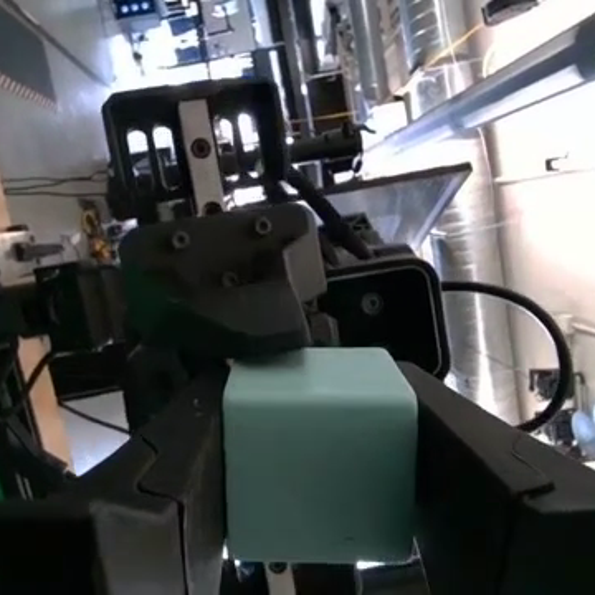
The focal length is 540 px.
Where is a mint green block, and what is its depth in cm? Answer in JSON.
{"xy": [319, 404], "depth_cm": 8.0}
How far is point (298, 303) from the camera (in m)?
0.113
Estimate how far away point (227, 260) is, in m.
0.160
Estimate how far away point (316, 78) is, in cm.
477.4
